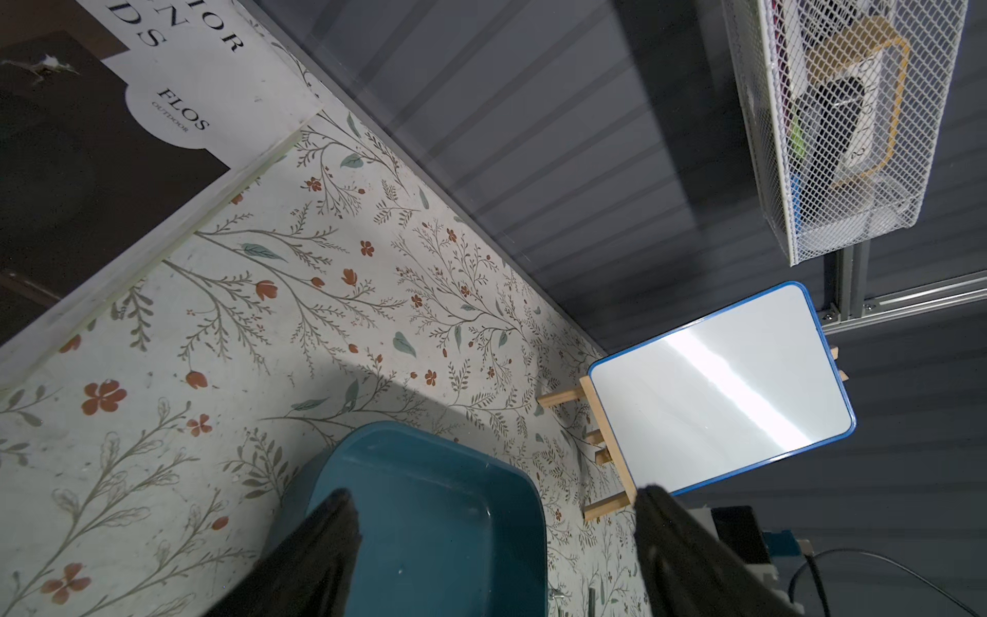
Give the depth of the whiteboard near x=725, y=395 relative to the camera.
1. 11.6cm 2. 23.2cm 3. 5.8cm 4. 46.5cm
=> 4
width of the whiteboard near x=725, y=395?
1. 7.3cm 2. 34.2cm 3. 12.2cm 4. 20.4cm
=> 4
